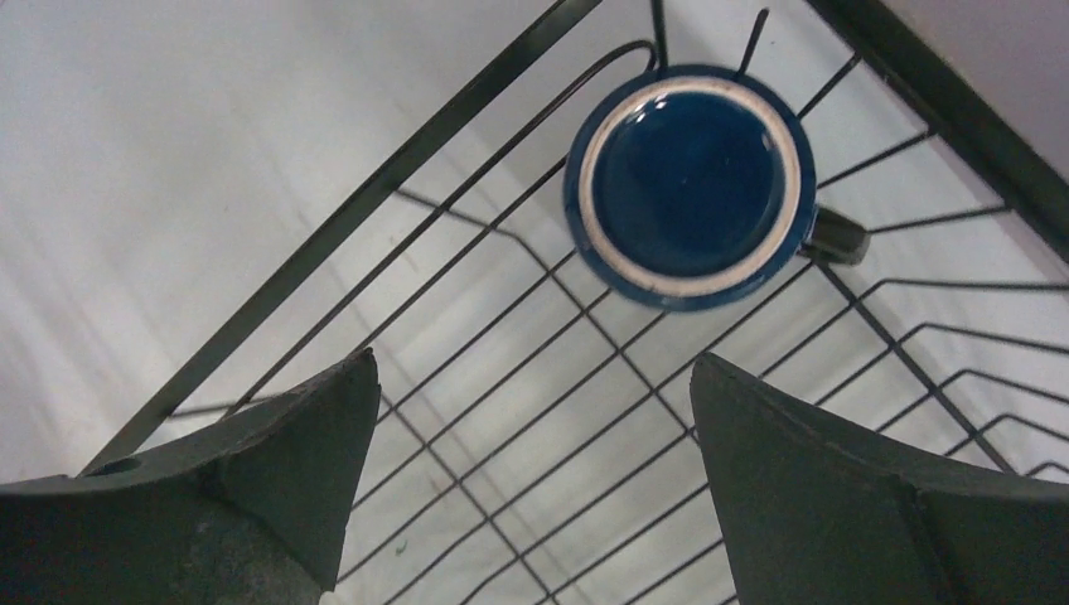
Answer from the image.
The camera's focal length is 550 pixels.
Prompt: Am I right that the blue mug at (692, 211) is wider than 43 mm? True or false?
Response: True.

